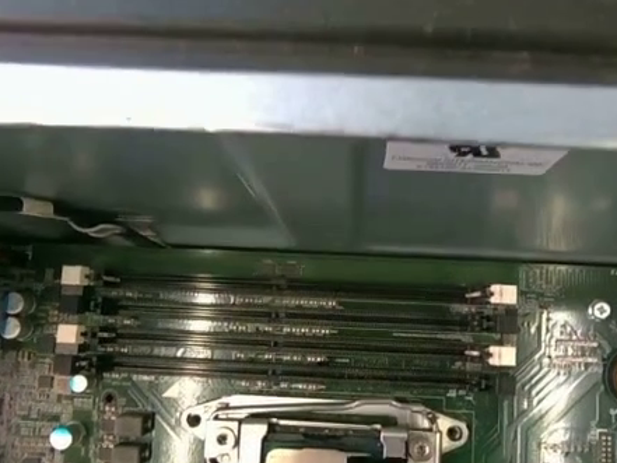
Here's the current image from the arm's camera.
Question: is the spot at pixel (598, 248) nearer to camera compared to the spot at pixel (190, 248)
Reply YES or NO.
Answer: YES

Question: Need depth of the spot at pixel (421, 286) from the camera. No need to be exact. Spell it out.
Answer: twenty centimetres

Question: Estimate depth: the spot at pixel (400, 411). No need to be exact. Spell it out.
Answer: nineteen centimetres

Question: Estimate the distance between the camera and the spot at pixel (384, 333). No need to be exact. Spell it out.
Answer: twenty centimetres

Question: How far does the spot at pixel (421, 286) sit from the spot at pixel (220, 253)? No need to be exact. Spell it out.
Answer: seven centimetres

Question: Give me the depth of the spot at pixel (220, 253). No need to be exact. Spell it out.
Answer: twenty-one centimetres

